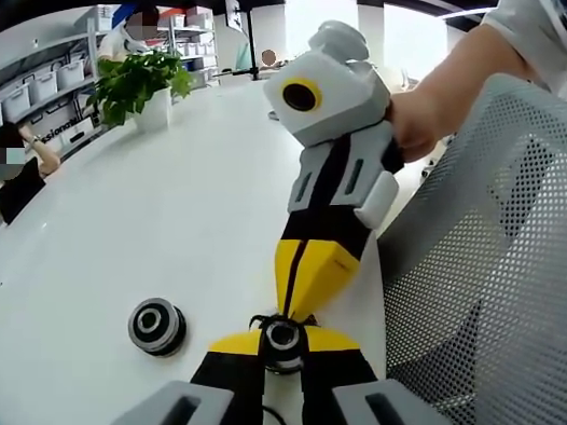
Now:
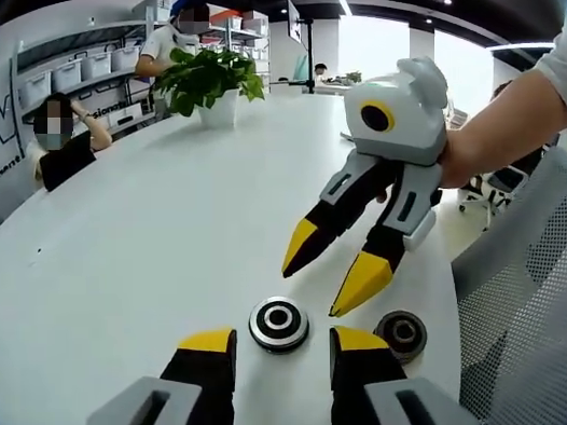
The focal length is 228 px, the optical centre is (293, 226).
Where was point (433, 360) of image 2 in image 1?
hidden
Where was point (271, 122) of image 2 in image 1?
[203, 115]
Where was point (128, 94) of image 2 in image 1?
[78, 109]
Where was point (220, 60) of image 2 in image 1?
[146, 63]
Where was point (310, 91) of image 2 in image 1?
[255, 78]
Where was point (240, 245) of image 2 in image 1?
[141, 248]
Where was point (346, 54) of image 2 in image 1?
[294, 37]
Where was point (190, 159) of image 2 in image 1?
[119, 168]
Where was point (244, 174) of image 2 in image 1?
[161, 174]
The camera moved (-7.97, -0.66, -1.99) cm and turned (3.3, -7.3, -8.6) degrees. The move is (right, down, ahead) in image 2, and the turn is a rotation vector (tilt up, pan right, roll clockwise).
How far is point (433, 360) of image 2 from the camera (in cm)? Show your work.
Match in image 1: hidden, so can't triangulate
Depth ≈ 13.2 cm
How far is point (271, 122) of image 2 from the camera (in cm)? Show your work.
Match in image 1: (203, 115)
Lens distortion: too large to triangulate
Depth ≈ 70.7 cm
